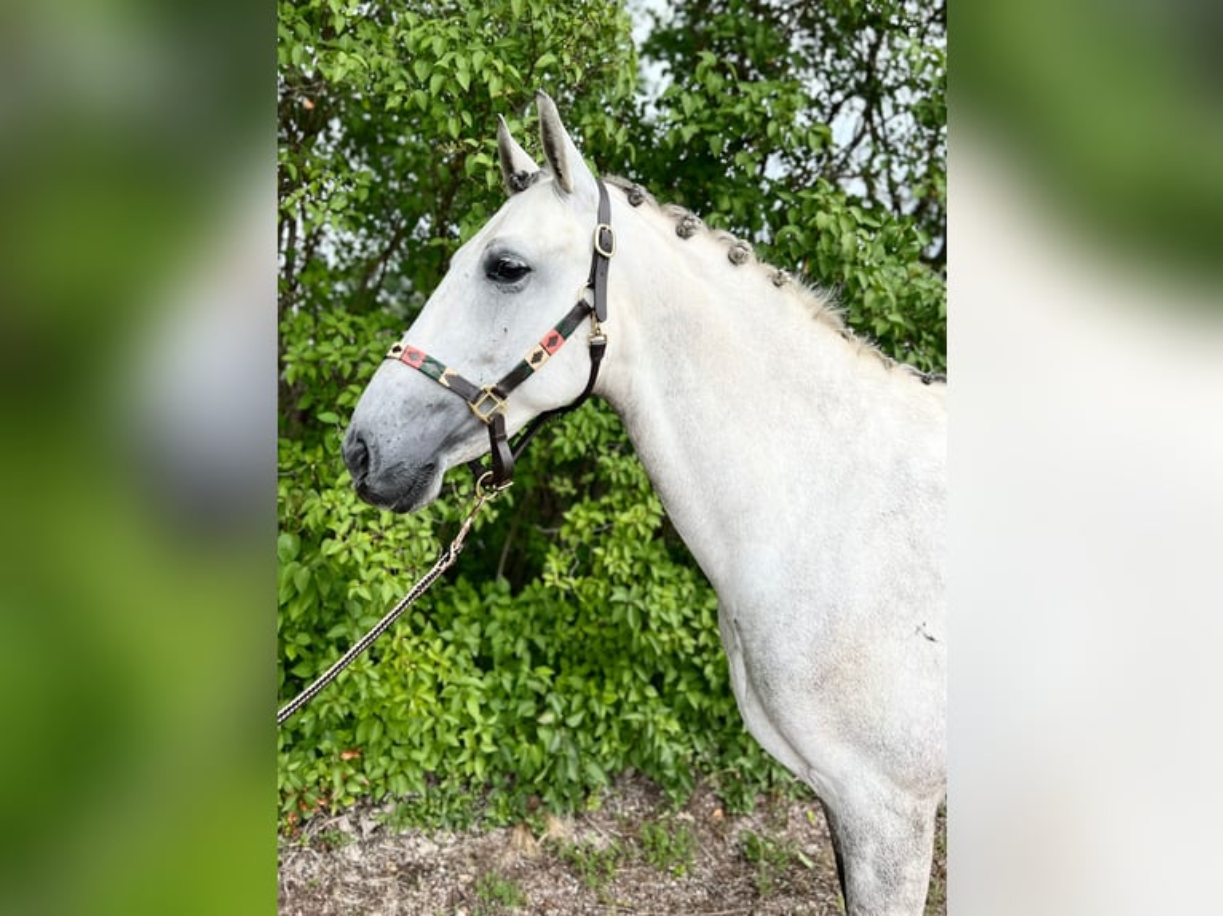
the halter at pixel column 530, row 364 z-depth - 1.8m
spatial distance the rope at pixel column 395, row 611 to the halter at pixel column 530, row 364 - 0.4m
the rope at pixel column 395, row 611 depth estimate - 1.7m
